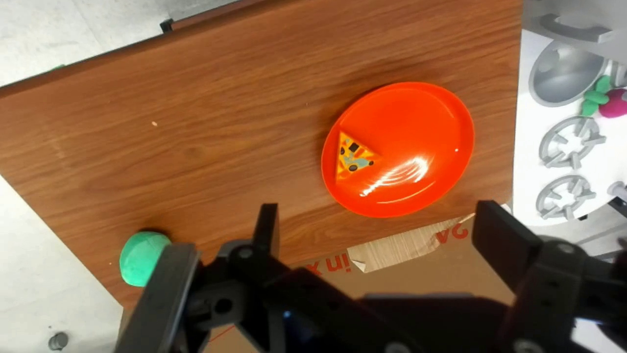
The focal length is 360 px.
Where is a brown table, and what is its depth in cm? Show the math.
Pixel: (206, 108)
Endpoints: (26, 202), (516, 68)
Span in pixels = sqrt((516 - 26)^2 + (202 - 68)^2) = 508 px
Real span ≈ 59.1 cm
Depth = focal length * real span / span in pixels = 360 * 59.1 / 508 = 41.9 cm
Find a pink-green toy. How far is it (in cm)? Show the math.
Pixel: (611, 104)
Endpoints: (604, 76), (604, 116)
Span in pixels = 116 - 76 = 40 px
Real span ≈ 9.2 cm
Depth = focal length * real span / span in pixels = 360 * 9.2 / 40 = 82.8 cm
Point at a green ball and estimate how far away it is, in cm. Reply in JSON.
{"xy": [140, 262], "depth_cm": 43.0}
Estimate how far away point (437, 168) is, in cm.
47.8
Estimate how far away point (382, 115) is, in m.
0.426
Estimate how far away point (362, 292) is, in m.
0.547
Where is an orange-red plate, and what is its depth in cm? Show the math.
Pixel: (417, 117)
Endpoints: (325, 185), (470, 113)
Span in pixels = sqrt((470 - 325)^2 + (185 - 113)^2) = 162 px
Real span ≈ 19.1 cm
Depth = focal length * real span / span in pixels = 360 * 19.1 / 162 = 42.4 cm
